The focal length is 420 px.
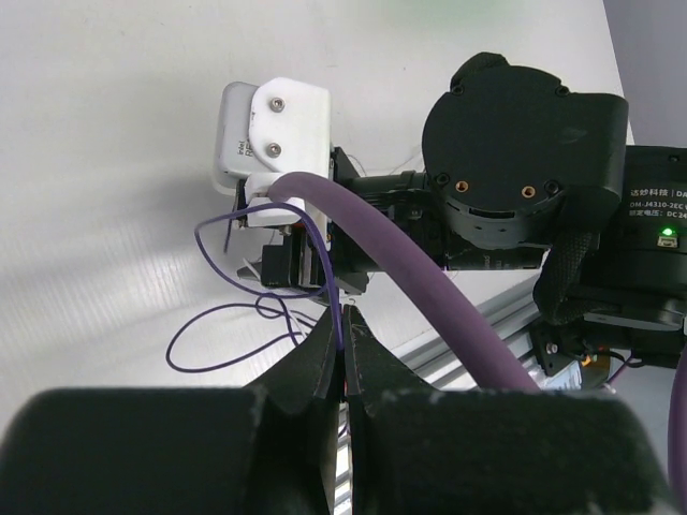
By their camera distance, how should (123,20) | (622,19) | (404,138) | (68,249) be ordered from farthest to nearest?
1. (622,19)
2. (404,138)
3. (123,20)
4. (68,249)

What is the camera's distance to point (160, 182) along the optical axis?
309 mm

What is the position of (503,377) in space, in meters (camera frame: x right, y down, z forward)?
(0.029, 0.019, 0.071)

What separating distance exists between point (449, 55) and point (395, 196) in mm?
314

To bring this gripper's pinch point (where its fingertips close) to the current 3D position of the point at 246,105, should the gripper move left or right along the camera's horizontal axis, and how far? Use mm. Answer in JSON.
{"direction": "left", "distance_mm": 34}

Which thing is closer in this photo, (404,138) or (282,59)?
(282,59)

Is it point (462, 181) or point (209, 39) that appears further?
point (209, 39)

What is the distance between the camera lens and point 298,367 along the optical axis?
3.44 inches

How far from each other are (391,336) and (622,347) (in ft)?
0.933

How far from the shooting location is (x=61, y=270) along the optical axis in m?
0.278

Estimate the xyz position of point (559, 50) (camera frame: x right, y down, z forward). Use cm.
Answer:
(30.6, -28.9, 54.6)

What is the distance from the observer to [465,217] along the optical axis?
15.2 cm

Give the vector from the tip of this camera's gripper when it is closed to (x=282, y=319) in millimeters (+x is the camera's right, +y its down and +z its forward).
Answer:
(-40, 27, 199)

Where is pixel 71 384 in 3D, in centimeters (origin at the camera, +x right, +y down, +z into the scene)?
(-17.2, 7.8, 27.7)

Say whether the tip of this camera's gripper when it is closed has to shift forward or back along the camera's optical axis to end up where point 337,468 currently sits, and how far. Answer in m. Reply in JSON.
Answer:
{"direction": "back", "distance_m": 0.066}

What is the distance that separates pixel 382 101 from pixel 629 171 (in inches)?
10.69

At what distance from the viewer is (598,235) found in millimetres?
167

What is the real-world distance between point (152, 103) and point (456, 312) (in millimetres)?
309

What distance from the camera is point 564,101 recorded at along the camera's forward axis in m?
0.140

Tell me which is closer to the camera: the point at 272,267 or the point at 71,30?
the point at 272,267

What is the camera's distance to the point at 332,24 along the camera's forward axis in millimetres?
384

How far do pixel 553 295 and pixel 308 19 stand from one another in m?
0.326

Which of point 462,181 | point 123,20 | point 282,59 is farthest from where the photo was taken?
point 282,59

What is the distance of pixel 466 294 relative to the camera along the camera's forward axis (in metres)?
0.445

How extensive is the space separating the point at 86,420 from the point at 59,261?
0.968ft

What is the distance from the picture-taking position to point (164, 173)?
0.311 m

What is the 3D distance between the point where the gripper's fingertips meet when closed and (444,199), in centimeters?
5.9
